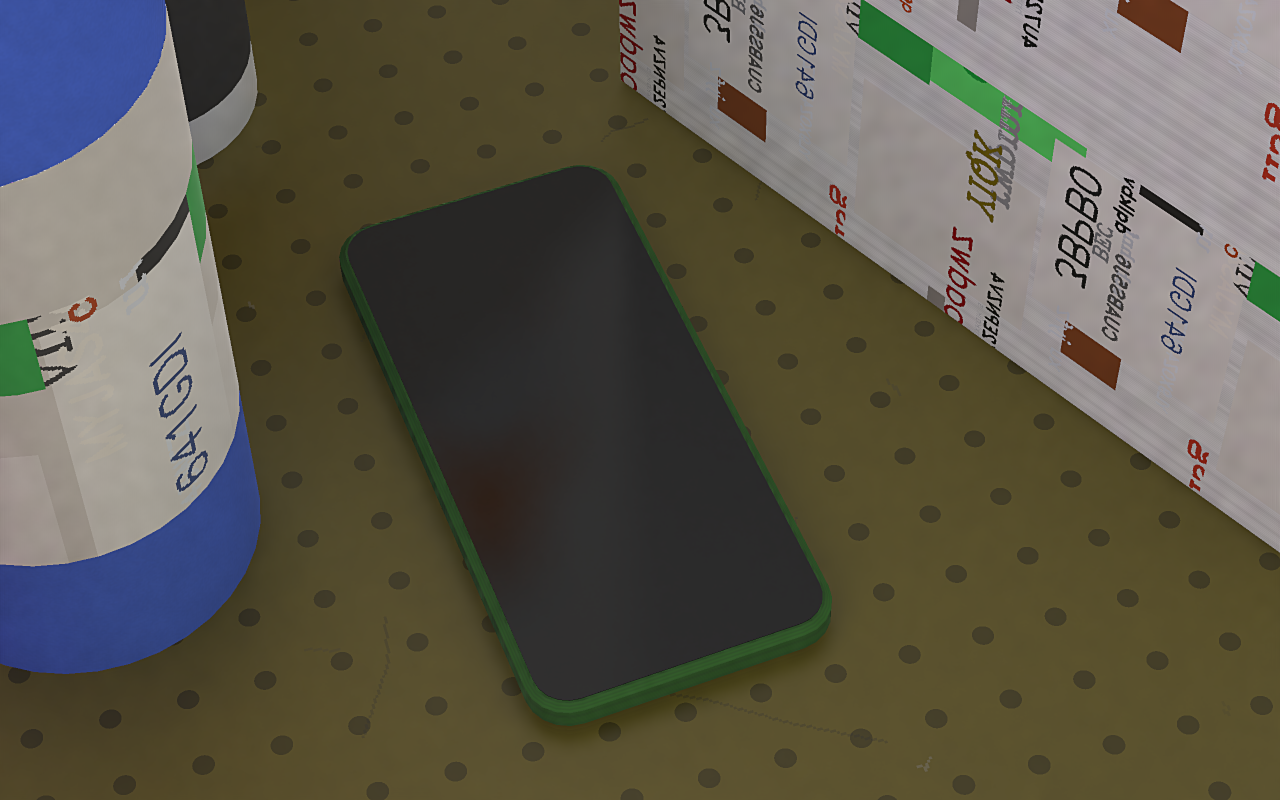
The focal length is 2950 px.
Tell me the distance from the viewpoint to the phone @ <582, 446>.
0.641 metres
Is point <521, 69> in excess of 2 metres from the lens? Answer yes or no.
No
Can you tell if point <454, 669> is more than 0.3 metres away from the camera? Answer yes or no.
Yes
